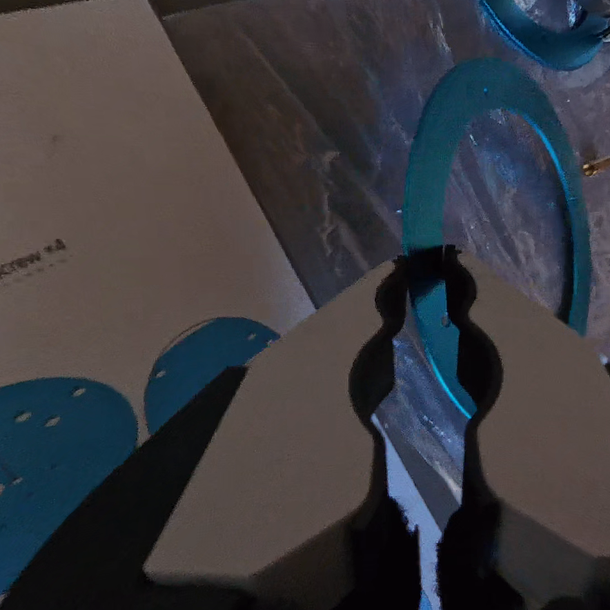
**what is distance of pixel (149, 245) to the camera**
Looks like 127 millimetres.

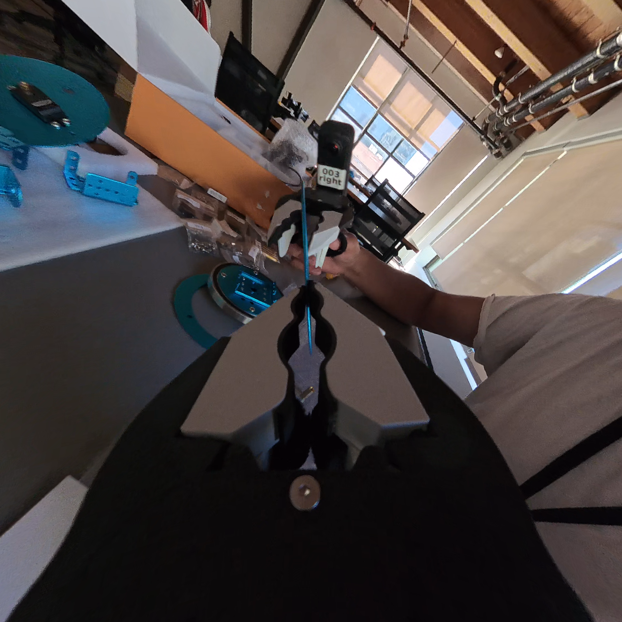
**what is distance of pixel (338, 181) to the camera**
Looks like 359 millimetres.

